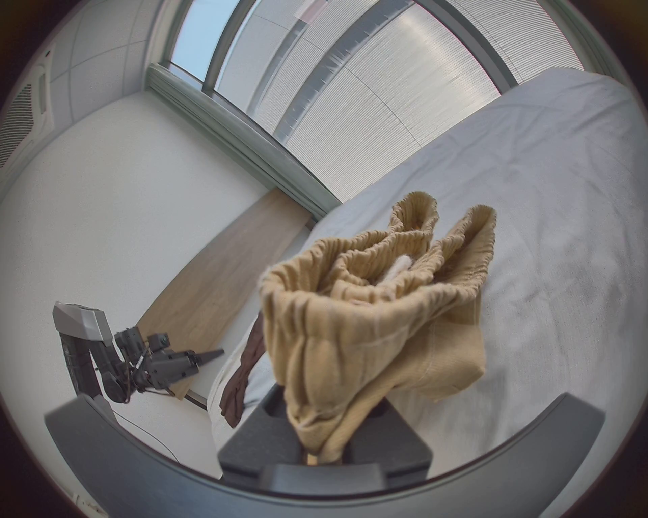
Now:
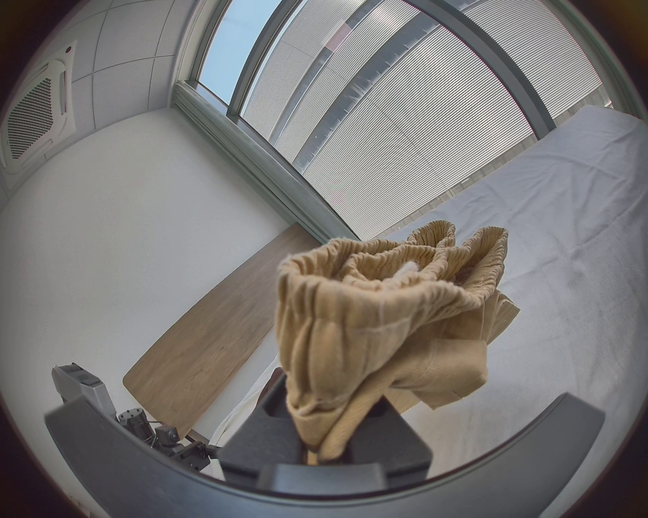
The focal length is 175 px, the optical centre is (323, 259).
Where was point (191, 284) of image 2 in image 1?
[180, 249]
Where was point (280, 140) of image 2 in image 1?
[258, 111]
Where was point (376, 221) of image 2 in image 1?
[355, 182]
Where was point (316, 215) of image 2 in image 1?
[293, 177]
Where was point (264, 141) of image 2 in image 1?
[241, 113]
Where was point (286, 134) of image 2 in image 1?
[263, 105]
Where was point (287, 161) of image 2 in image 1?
[265, 130]
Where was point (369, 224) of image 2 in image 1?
[347, 186]
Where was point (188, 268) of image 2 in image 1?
[176, 235]
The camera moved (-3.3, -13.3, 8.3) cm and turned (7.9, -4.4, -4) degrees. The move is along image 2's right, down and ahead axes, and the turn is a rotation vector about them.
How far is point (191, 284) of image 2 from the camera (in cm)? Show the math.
In image 1: (180, 249)
Lens distortion: too large to triangulate
Depth ≈ 83.4 cm
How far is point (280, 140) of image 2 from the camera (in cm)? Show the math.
In image 1: (258, 111)
Lens distortion: too large to triangulate
Depth ≈ 116.2 cm
